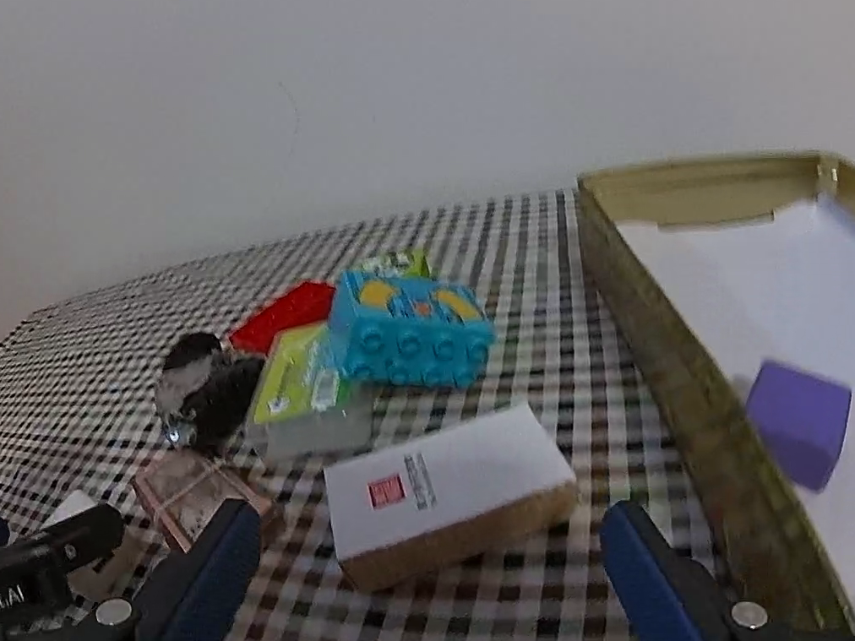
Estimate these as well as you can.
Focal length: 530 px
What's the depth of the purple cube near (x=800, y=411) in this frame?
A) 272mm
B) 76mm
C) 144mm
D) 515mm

C)

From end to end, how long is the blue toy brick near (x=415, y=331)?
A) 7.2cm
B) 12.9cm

A)

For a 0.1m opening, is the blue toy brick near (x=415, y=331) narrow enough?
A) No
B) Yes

B)

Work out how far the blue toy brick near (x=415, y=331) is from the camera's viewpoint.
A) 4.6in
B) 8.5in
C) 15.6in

B)

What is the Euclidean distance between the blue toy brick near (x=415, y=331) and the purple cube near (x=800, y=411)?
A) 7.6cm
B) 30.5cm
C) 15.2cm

C)

